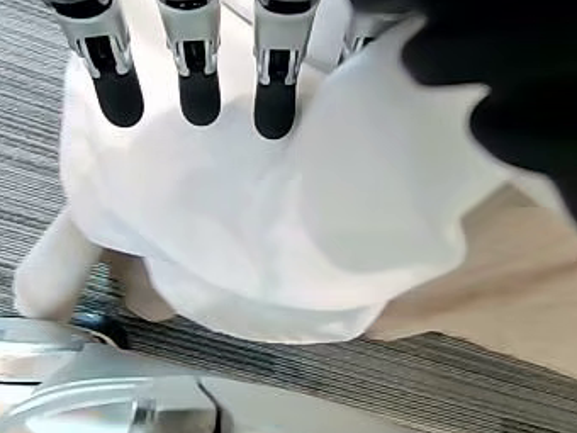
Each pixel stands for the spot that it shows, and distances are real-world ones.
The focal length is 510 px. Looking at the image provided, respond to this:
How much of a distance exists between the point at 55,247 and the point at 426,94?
35.4cm

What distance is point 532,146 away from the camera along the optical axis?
7.4cm

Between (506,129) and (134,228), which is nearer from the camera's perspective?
(506,129)

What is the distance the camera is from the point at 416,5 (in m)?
0.068

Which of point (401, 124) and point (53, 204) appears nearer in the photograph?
point (401, 124)

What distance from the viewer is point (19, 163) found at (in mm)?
565

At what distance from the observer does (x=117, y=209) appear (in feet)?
0.675

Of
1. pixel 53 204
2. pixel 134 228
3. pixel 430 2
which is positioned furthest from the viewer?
pixel 53 204

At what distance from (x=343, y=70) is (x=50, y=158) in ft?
1.696

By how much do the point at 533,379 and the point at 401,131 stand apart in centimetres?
83.3

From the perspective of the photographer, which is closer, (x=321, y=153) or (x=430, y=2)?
(x=430, y=2)

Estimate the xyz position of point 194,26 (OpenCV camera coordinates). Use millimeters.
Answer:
(-28, -58, 149)

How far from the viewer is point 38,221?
1.847ft

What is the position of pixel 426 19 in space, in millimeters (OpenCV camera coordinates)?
(18, -26, 69)

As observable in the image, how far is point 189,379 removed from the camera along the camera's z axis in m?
0.147

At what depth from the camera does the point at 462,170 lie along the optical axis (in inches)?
6.13

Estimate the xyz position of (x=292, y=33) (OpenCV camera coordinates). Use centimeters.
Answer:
(0.1, -5.4, 14.8)

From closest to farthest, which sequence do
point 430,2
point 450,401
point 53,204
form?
1. point 430,2
2. point 53,204
3. point 450,401

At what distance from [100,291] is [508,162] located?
55.4 centimetres

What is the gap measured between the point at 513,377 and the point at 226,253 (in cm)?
77.6

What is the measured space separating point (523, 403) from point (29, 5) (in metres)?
0.900

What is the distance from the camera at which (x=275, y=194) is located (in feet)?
0.637

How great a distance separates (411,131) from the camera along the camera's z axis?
0.515 feet
